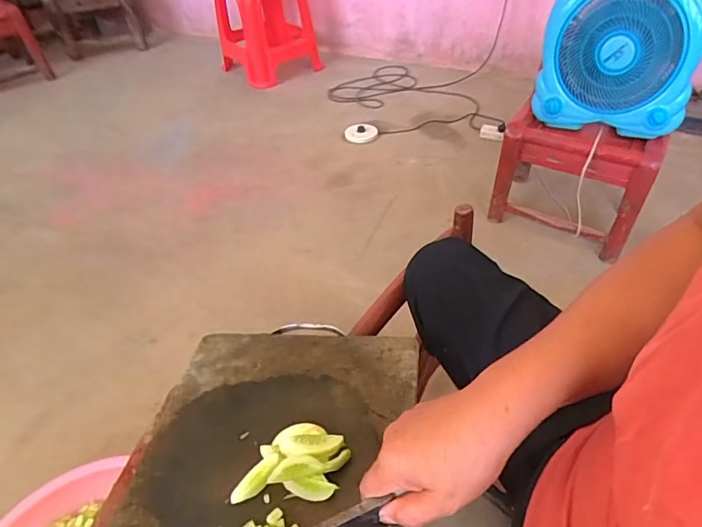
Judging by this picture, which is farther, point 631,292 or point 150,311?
point 150,311

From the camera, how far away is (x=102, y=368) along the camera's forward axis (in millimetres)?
1062

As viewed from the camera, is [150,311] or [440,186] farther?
[440,186]

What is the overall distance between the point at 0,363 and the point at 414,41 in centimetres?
198.1

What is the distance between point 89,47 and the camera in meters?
2.124

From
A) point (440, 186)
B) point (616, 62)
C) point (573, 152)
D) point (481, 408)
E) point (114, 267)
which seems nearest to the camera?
point (481, 408)

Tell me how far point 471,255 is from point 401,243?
0.683 meters

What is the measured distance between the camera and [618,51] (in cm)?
98.6

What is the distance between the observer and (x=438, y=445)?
12.21 inches

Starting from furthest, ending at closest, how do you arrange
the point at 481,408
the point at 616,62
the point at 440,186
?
1. the point at 440,186
2. the point at 616,62
3. the point at 481,408

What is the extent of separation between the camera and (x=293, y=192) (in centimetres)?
150.7

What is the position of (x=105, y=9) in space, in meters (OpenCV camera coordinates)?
(-1.026, -1.072, 2.061)

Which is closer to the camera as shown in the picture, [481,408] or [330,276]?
[481,408]

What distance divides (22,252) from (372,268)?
94.2cm

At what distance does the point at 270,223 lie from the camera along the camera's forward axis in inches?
53.95

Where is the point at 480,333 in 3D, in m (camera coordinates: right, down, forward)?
(0.163, 0.087, 0.562)

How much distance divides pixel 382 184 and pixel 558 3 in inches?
27.43

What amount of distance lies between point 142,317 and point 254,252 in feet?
1.023

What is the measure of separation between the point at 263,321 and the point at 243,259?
0.215m

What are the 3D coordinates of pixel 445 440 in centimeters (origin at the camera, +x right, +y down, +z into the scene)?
(6.5, 12.0, 30.9)

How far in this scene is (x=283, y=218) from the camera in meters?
1.389

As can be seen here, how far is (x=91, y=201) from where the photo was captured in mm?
1420

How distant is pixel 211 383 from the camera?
0.555m
